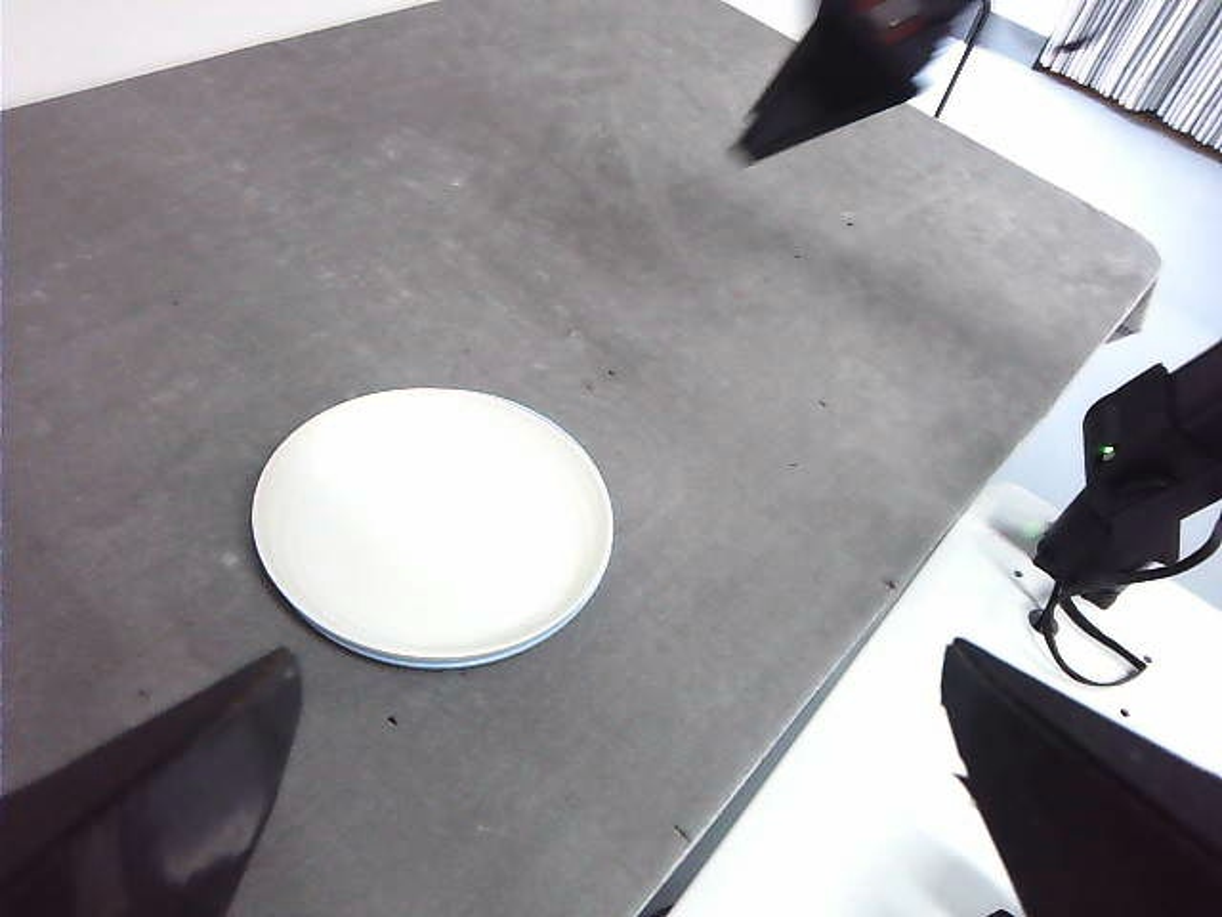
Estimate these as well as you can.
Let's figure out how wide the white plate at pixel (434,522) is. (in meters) 0.209 meters
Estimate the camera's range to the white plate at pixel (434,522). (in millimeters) 534 millimeters
